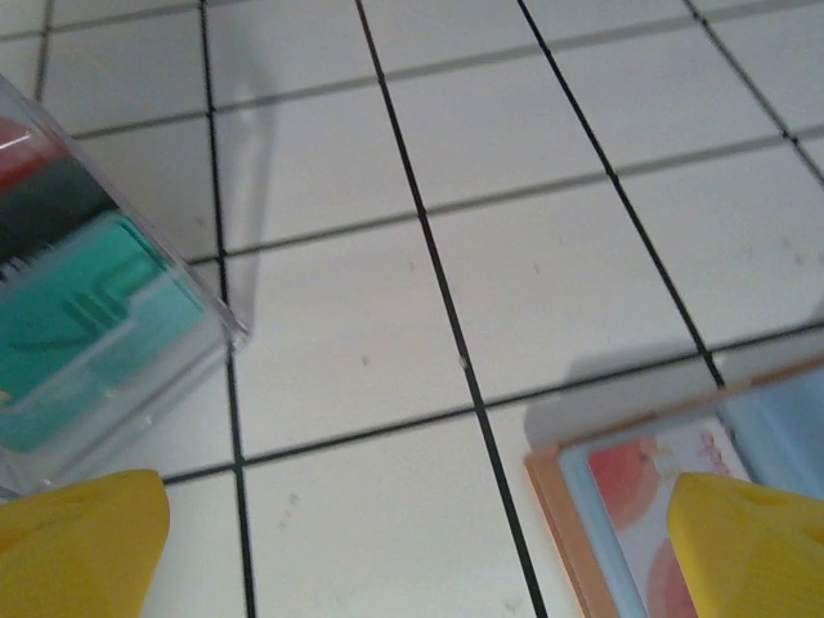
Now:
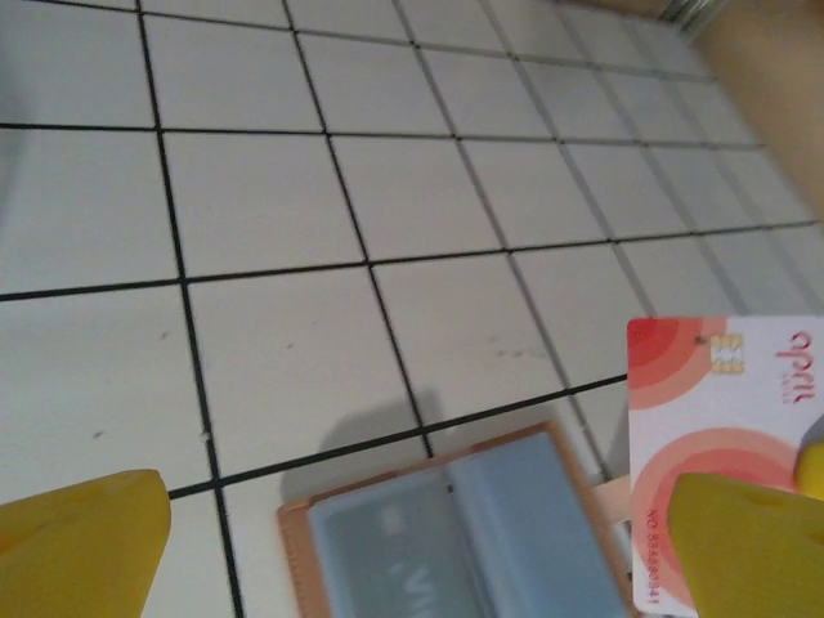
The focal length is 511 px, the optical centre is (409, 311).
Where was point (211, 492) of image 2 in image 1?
[476, 417]
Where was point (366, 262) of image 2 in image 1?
[609, 173]
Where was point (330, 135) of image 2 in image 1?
[548, 48]
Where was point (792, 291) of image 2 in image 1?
out of view
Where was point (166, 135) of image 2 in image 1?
[388, 82]
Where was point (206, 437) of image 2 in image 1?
[464, 363]
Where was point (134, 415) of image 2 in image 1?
[395, 343]
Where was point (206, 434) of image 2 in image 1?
[463, 360]
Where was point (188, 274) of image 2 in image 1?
[426, 207]
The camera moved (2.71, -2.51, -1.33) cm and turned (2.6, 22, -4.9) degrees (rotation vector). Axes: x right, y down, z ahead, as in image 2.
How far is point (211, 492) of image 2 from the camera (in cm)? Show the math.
Same point in image 1: (476, 417)
Lens distortion: small
Without the rotation = (476, 417) rotated by (-2.6, -22, 4.9) degrees = (265, 442)
Shift in x = 265 − 211 = 54 px
Pixels from centre = 265 − 409 = -144 px
Depth = (focal length × move right − pixels from centre × move ahead) / shift = (511 × 2.71 − (-144) × (-1.33)) / 54 = (1384.81 − 191.52) / 54 = 1193.29 / 54 = 22.1 cm
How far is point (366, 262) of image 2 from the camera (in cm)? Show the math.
Same point in image 1: (609, 173)
Lens distortion: small
Without the rotation = (609, 173) rotated by (-2.6, -22, 4.9) degrees = (412, 215)
Shift in y = 215 − 262 = -47 px
Pixels from centre = 215 − 311 = -96 px
Depth = (focal length × move down − pixels from centre × move ahead) / shift = (511 × (-2.51) − (-96) × (-1.33)) / (-47) = (-1282.61 − 127.68) / (-47) = -1410.29 / (-47) = 30.0 cm
